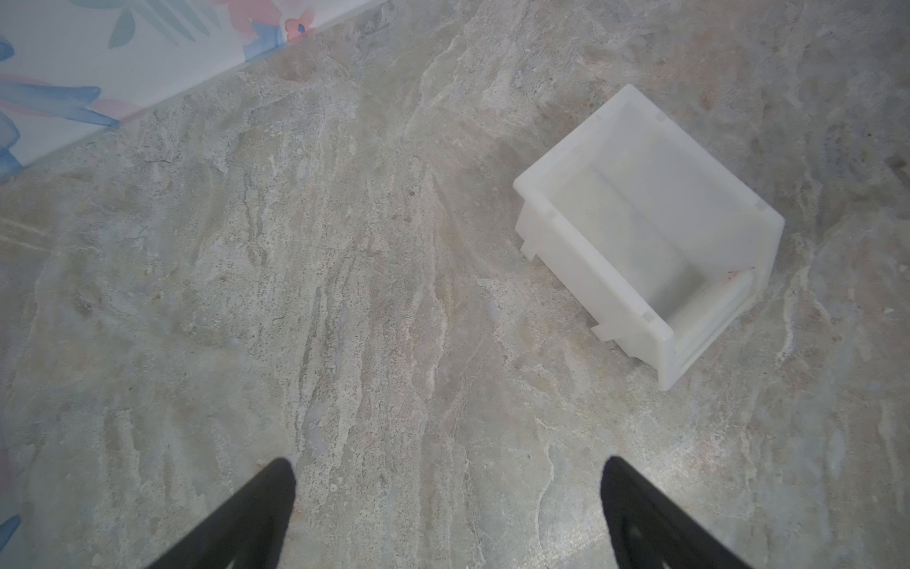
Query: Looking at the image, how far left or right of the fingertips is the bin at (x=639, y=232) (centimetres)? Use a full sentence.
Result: For the fingers to line up with the bin, the hand should shift 17.3 cm right.
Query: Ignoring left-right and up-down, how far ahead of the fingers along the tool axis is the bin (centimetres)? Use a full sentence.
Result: Projected onto the approach axis, the distance from the fingertips to the bin comes to 21.7 cm.
